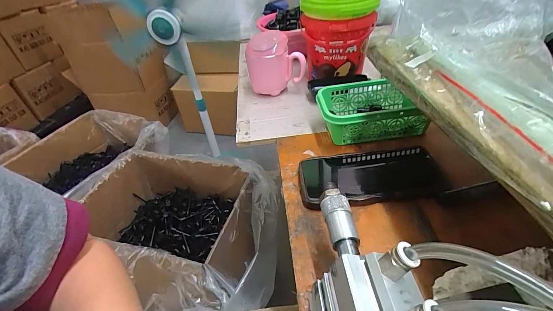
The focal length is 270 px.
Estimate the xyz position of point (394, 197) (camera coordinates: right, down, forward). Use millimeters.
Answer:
(131, 46, 306)

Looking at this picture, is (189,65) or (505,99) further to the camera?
(189,65)

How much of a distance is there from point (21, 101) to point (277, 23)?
1.98m

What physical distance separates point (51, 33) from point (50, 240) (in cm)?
201.6

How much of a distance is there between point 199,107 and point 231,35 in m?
0.60

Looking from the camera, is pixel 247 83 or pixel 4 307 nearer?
pixel 4 307

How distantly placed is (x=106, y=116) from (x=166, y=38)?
1.617 feet

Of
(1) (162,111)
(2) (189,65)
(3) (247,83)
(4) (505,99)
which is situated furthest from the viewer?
(1) (162,111)

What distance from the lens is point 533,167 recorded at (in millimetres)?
146

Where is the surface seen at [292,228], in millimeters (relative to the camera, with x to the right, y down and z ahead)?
(18, 79, 299)

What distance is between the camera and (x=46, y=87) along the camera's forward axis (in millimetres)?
1918

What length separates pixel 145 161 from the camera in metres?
0.88

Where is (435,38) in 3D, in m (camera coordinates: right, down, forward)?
(0.139, -0.102, 0.239)

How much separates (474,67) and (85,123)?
1358 mm

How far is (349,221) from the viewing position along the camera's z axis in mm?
216

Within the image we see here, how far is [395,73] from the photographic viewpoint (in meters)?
0.28

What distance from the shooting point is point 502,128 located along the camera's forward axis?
170 mm

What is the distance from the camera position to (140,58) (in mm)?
1571

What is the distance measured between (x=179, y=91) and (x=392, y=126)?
1.47m

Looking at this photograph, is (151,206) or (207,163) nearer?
(207,163)

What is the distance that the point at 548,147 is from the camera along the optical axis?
0.15 metres

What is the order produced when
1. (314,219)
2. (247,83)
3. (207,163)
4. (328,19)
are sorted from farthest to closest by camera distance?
(207,163)
(247,83)
(328,19)
(314,219)

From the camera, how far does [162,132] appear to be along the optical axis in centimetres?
103.7
